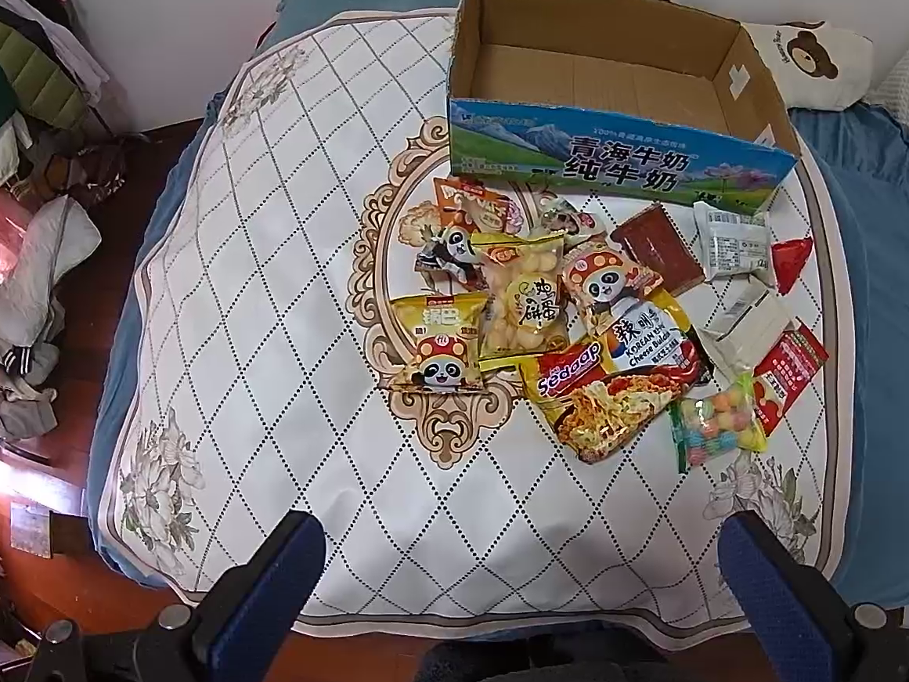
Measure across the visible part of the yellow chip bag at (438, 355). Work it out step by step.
Physical size ~ 9.1 cm
Edges: (438, 296), (438, 392)
Size in pixels = 392 - 296 = 96 px
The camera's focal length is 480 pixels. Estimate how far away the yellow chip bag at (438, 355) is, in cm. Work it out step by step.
Distance from the camera = focal length * physical size / size in pixels = 480 * 9.1 / 96 = 45.5 cm
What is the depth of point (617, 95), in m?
0.54
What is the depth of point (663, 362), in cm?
45.1
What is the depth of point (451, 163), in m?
0.46
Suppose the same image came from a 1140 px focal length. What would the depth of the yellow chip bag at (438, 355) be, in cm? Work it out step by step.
Distance from the camera = focal length * physical size / size in pixels = 1140 * 9.1 / 96 = 108.1 cm
